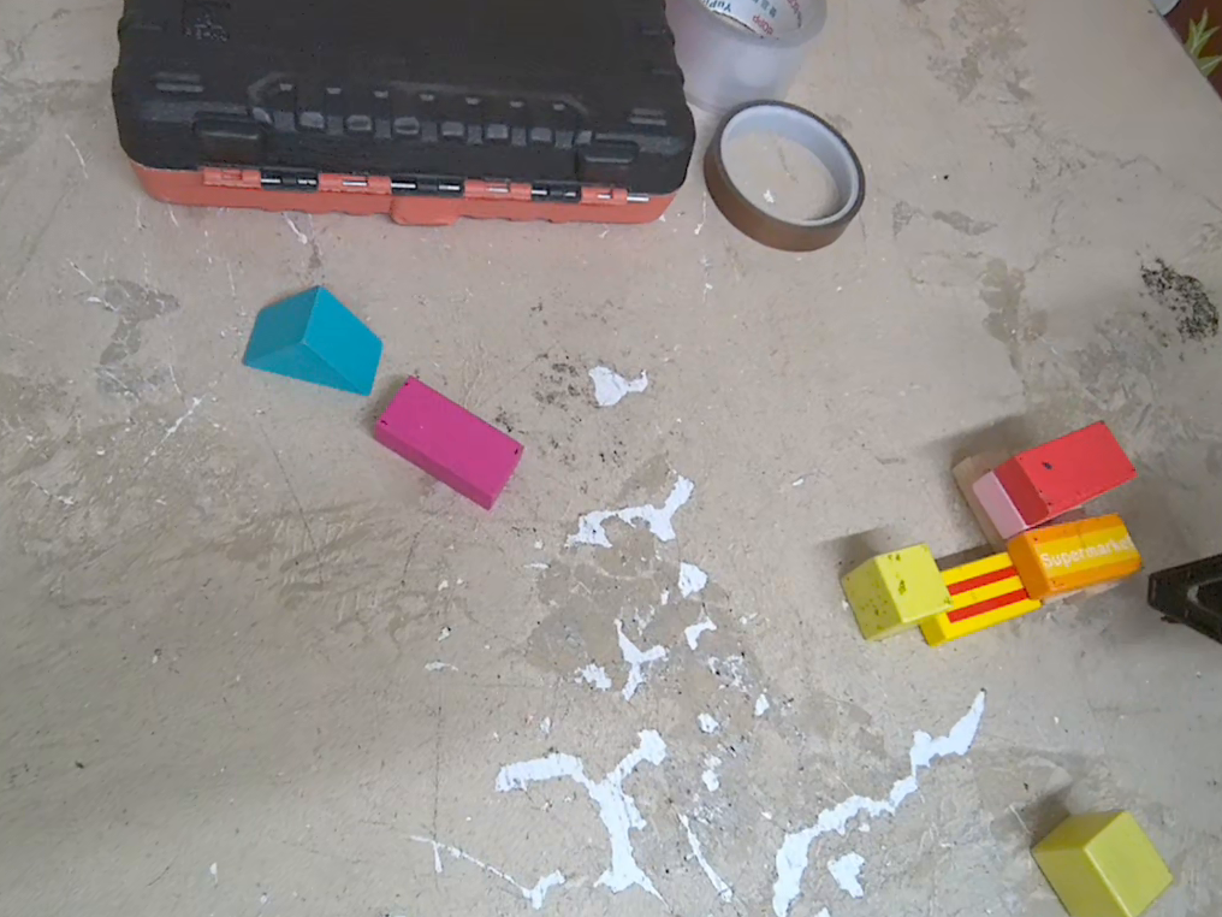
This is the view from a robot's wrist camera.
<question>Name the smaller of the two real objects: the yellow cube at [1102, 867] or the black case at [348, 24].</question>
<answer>the yellow cube</answer>
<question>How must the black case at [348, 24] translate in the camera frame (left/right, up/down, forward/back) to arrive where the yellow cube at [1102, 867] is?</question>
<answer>right 12.4 in, down 13.5 in, back 1.9 in</answer>
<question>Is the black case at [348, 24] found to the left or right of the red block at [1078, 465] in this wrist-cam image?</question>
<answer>left</answer>
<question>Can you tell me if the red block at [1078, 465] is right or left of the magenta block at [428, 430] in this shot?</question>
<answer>right</answer>
